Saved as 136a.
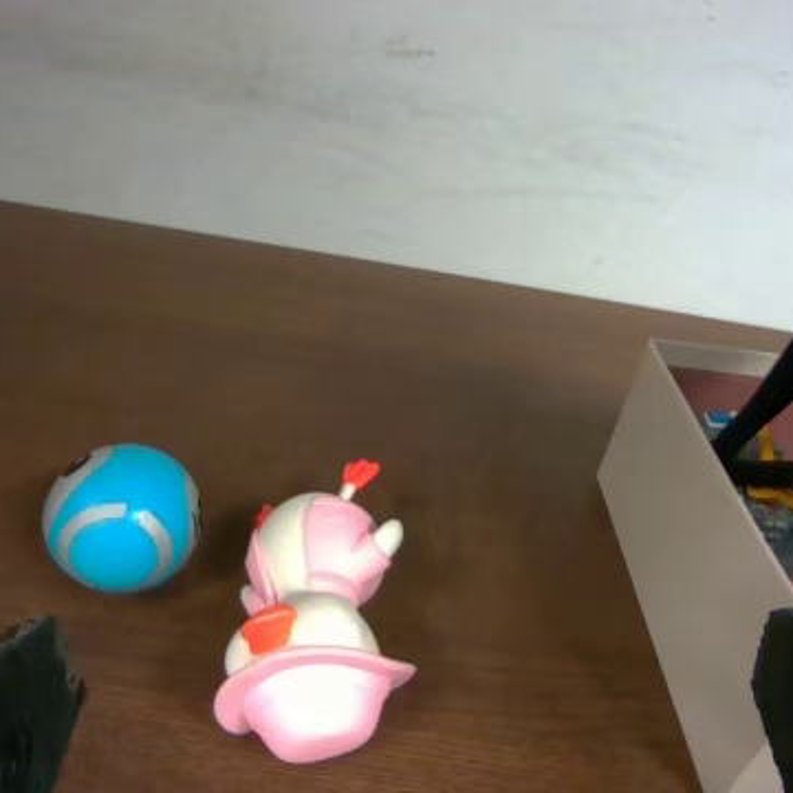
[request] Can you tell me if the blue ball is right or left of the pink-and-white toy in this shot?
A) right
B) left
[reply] B
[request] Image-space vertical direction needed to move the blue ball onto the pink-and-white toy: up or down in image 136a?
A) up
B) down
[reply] B
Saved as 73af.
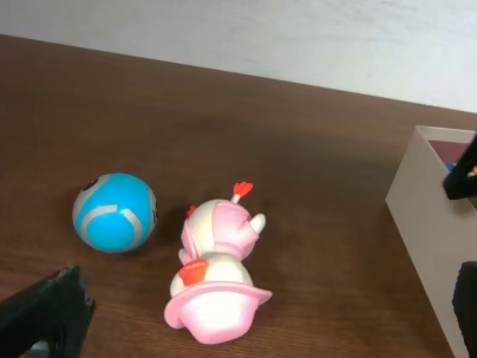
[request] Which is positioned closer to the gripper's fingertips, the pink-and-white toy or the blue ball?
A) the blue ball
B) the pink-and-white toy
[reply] B
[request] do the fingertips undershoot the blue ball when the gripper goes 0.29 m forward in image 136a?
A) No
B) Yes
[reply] A
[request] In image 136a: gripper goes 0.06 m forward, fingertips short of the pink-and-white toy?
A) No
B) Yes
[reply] B
